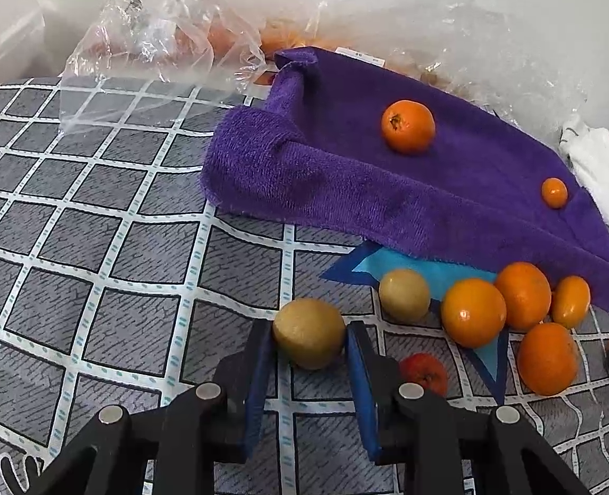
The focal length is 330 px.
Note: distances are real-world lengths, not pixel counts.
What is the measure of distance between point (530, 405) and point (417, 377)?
8.4 cm

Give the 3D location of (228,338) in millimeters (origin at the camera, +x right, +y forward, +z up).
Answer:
(-28, 116, -34)

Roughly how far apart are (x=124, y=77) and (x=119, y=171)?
0.365ft

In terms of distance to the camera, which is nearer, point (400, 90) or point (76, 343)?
point (76, 343)

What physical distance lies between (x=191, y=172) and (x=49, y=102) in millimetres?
161

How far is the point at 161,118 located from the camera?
0.652ft

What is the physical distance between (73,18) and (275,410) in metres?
0.58

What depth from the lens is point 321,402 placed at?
11.1 cm

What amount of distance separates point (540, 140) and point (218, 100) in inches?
18.20

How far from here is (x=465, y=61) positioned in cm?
34.4

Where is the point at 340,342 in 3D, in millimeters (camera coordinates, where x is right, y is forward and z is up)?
(13, 111, -33)

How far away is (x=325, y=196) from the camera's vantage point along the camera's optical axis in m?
0.16

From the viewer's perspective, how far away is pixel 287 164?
14.5cm

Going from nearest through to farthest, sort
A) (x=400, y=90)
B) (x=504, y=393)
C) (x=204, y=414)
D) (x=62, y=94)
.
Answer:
(x=204, y=414) < (x=504, y=393) < (x=62, y=94) < (x=400, y=90)

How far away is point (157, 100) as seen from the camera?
20.7 centimetres

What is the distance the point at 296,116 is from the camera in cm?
17.8

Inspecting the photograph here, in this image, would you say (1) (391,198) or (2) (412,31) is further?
(2) (412,31)

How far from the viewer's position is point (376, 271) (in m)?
0.16

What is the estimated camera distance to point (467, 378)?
0.13m

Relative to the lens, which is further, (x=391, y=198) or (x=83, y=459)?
(x=391, y=198)

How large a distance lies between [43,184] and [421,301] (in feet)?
0.70

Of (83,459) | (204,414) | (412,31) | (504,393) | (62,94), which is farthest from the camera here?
(412,31)

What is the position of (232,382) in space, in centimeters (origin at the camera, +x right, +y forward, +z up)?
(-2.0, 8.1, -3.6)
